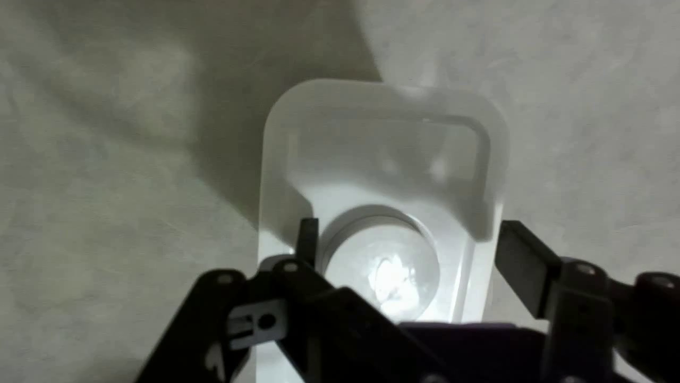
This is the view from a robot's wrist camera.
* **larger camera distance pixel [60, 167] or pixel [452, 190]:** pixel [60, 167]
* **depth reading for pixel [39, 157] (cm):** 30
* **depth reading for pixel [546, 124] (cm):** 34
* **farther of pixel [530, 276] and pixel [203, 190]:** pixel [203, 190]
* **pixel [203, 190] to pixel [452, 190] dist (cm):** 22
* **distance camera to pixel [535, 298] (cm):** 13
